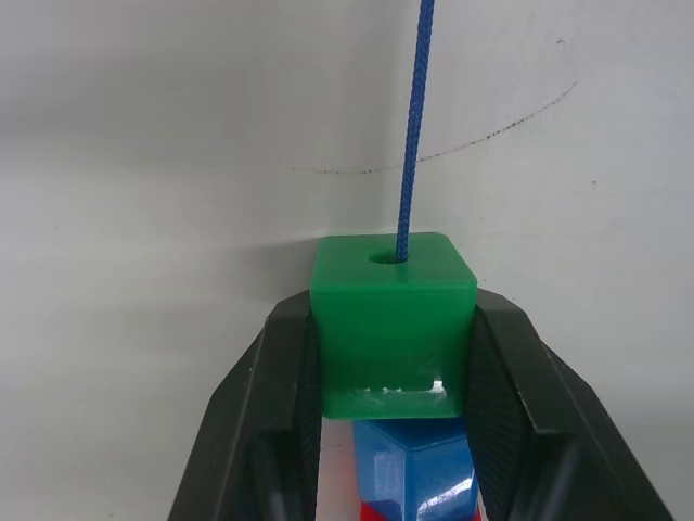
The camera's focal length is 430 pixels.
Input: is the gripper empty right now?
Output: no, its jaws are closed around something.
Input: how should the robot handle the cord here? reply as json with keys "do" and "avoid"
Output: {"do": "keep it loosely taut and move slowly", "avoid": "yanking it or letting it snag on the gripper"}
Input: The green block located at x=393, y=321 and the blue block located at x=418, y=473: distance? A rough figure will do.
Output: 4 cm
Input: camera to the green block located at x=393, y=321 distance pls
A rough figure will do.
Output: 8 cm
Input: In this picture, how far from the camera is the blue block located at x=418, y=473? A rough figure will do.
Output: 9 cm
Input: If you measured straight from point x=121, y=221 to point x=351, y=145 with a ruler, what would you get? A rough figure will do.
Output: 6 cm
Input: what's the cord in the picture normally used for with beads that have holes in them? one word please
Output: threading
